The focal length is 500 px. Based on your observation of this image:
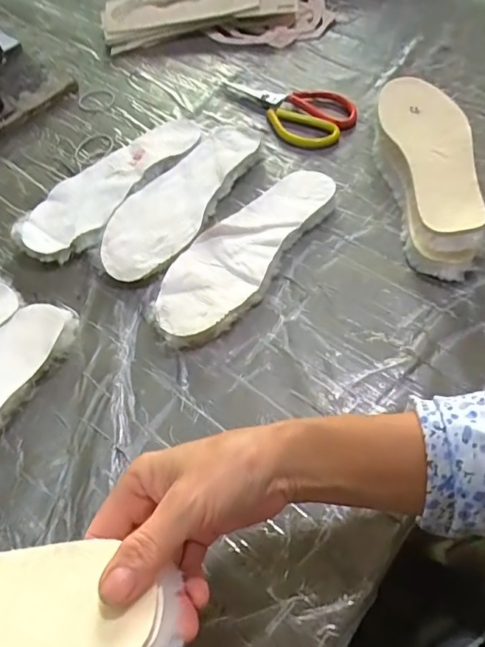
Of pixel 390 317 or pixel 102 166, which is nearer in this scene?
pixel 390 317

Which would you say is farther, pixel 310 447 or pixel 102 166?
pixel 102 166

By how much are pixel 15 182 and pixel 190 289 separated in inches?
11.34

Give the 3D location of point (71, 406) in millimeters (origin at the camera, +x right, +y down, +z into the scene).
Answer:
(-148, 71, 434)

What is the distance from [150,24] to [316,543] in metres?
0.74

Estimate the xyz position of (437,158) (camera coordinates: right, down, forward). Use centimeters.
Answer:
(20.6, -17.4, 53.3)

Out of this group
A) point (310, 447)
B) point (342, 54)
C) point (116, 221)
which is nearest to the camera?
point (310, 447)

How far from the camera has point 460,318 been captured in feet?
1.50

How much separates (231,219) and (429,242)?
19.5cm

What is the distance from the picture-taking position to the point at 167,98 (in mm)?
679

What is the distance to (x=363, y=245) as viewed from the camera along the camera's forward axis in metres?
0.52

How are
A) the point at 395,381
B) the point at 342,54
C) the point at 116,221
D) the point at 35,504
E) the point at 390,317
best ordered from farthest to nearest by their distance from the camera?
the point at 342,54 → the point at 116,221 → the point at 390,317 → the point at 395,381 → the point at 35,504

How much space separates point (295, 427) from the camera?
28.3cm

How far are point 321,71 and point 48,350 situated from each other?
1.708 feet

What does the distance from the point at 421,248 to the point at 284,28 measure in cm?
44.1

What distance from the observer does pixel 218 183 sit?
56.1cm

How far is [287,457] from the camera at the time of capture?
27.4 cm

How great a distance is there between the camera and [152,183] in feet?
1.85

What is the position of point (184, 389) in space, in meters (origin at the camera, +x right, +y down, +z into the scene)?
(-0.050, 0.057, 0.435)

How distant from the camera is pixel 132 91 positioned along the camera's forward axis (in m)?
0.69

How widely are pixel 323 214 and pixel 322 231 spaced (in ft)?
0.06

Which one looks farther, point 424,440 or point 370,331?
point 370,331

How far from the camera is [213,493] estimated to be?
255 millimetres
